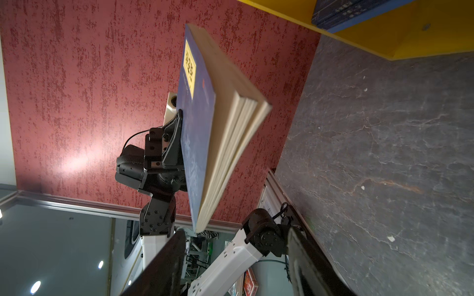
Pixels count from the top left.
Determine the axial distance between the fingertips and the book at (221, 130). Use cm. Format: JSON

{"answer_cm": 2.9}

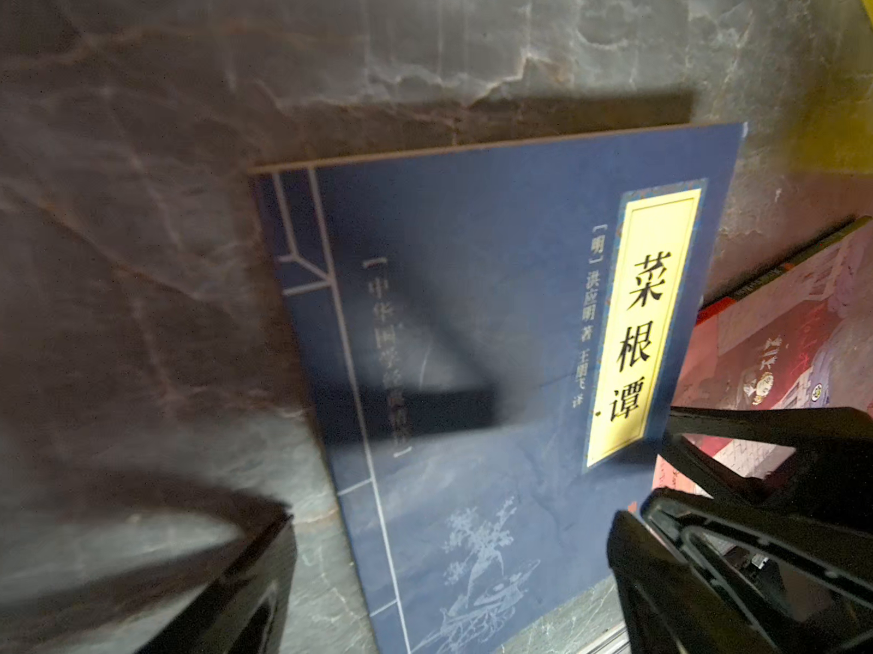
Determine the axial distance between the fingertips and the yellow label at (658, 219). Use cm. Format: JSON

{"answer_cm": 4.6}

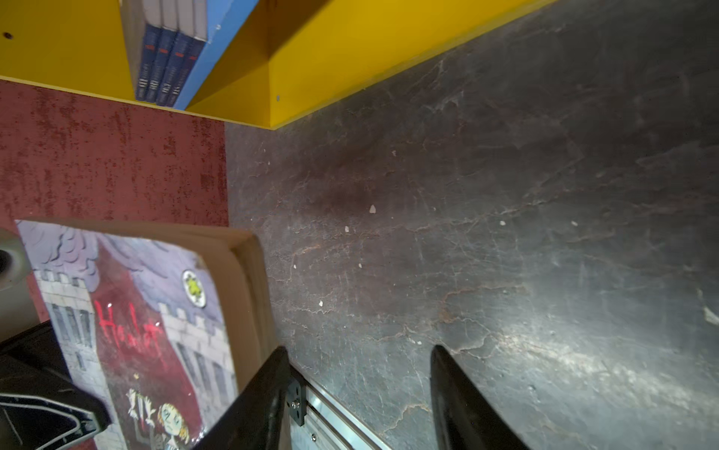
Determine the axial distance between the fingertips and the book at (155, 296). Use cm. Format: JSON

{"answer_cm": 1.8}

